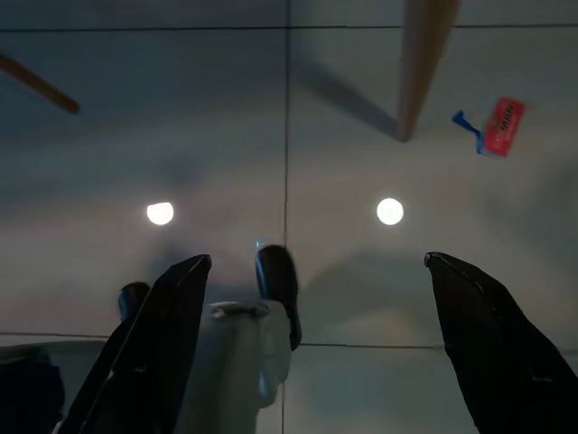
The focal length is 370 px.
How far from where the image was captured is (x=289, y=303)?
0.645 m

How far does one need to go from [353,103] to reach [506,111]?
266 millimetres

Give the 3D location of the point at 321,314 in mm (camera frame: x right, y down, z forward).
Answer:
(62, 186, 667)

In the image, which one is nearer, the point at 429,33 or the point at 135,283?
the point at 429,33

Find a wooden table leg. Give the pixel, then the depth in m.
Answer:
[425, 64], 0.375 m

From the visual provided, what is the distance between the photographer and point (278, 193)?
26.43 inches

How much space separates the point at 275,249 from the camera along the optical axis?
666 millimetres

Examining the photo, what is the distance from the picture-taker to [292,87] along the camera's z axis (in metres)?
0.669

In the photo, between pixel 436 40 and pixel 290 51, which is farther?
pixel 290 51

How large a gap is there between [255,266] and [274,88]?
0.331 meters

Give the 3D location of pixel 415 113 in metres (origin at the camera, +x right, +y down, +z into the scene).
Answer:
(0.181, -0.140, 0.514)

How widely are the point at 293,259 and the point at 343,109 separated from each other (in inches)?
11.26

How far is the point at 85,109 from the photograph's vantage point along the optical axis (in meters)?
0.753

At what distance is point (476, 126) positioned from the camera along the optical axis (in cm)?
63.8

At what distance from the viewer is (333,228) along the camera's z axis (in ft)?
2.174

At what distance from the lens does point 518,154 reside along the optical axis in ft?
2.086

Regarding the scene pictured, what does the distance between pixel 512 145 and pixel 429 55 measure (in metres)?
0.379

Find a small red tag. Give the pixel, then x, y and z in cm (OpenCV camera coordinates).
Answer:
[502,124], at (37.6, -15.5, 63.5)
